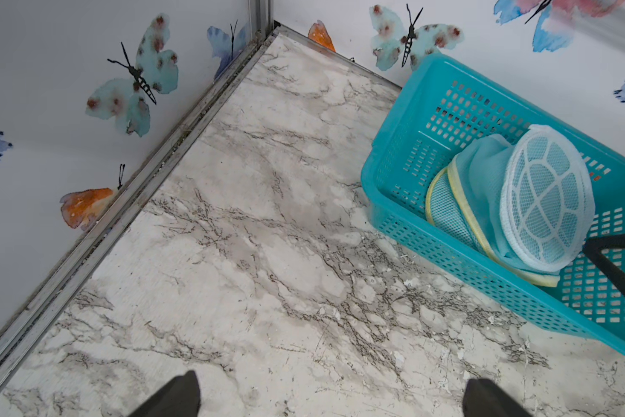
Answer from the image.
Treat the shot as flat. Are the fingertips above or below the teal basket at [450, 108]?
below
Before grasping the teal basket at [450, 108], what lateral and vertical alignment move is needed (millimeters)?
182 mm right, 43 mm up
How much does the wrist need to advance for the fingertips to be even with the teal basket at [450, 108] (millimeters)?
about 401 mm
